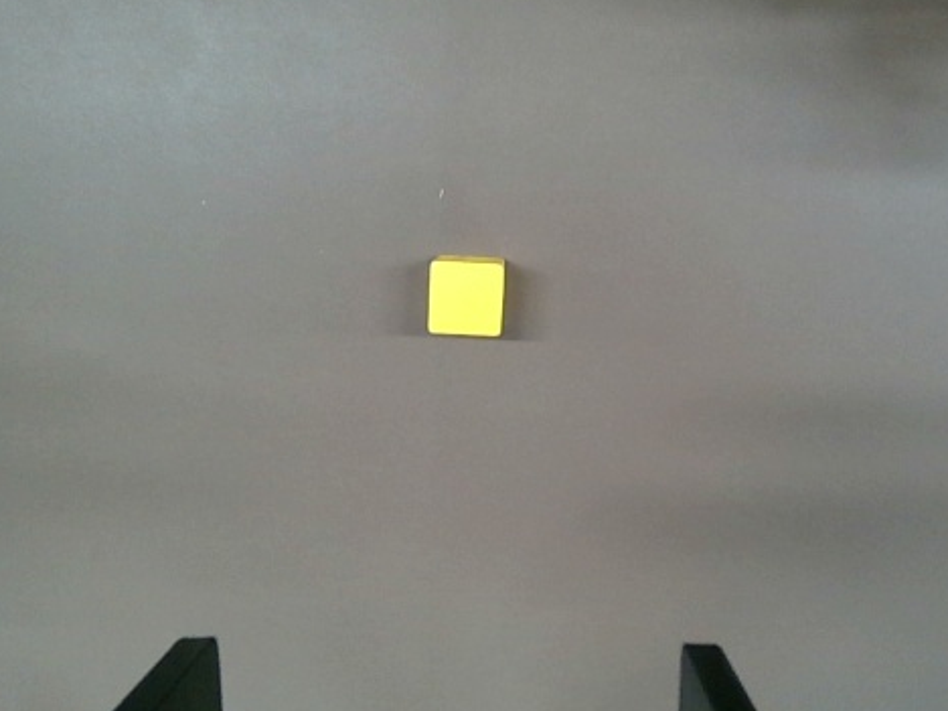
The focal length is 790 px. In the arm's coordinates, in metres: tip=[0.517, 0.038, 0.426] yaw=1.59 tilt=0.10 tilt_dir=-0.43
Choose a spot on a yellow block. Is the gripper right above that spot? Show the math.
Yellow block: at (466, 284)
Where the gripper would land: (512, 341)
Gap right in the picture ~ -0.029 m
Gap up in the picture ~ 0.047 m
Picture right, in the arm's axes = (cos(yaw), sin(yaw)) = (cos(1.59), sin(1.59)) = (-0.019, 1.000)
Picture up, in the arm's axes = (-sin(yaw), cos(yaw)) = (-1.000, -0.019)
Move = gap right * picture right + gap up * picture up = -0.029 * (-0.019, 1.000) + 0.047 * (-1.000, -0.019) = (-0.046, -0.030) m
Target = tip + move = (0.517, 0.038) + (-0.046, -0.030) = (0.471, 0.008) m
Distance to move = sqrt((-0.046)**2 + (-0.030)**2) = 0.055 m
Lined up (within 0.02 m)? 0.055 >= 0.02, so no
